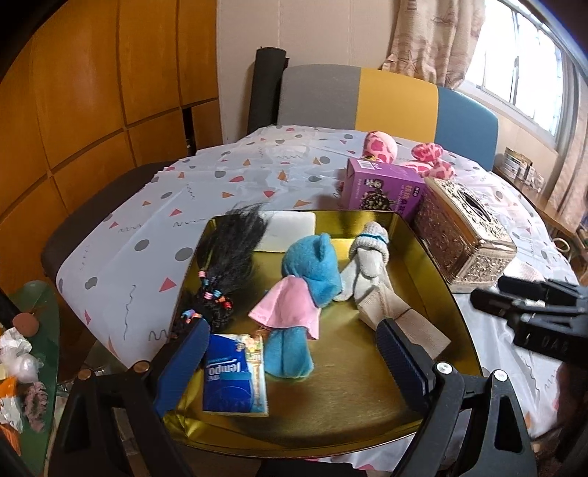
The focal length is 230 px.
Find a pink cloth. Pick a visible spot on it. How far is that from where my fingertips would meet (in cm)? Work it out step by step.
Where the fingertips would meet: at (291, 315), depth ≈ 13.1 cm
Pink cloth: at (287, 308), depth ≈ 20.8 cm
Forward = object depth − fingertip depth = 20.8 − 13.1 = 7.7 cm
Right of the fingertips ≈ -0.4 cm
Down from the fingertips ≈ 1.4 cm
Distance = √(forward² + right² + down²) = √(7.7² + (-0.4)² + 1.4²) = 7.8 cm
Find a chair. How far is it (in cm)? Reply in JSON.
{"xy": [367, 98], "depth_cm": 79.5}
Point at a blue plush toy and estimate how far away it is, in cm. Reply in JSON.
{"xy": [312, 271], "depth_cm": 21.9}
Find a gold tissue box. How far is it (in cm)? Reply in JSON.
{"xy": [463, 235], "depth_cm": 22.3}
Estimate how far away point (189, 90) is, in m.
0.891
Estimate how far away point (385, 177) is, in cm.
29.2
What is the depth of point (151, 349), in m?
0.207
